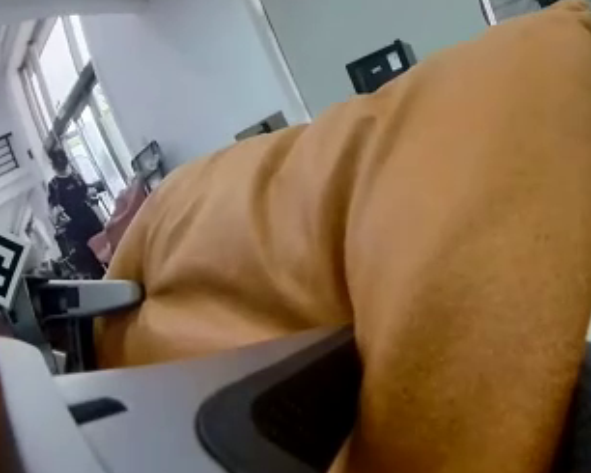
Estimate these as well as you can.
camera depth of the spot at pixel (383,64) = 152.9 cm
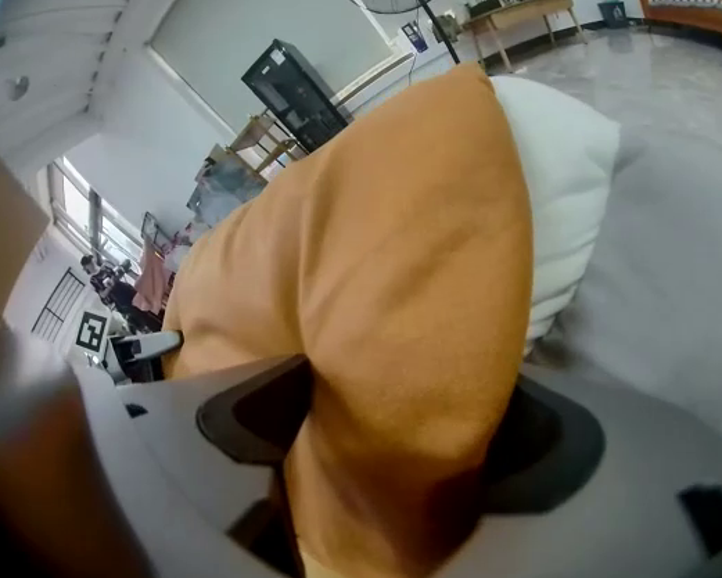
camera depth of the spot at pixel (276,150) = 109.2 cm
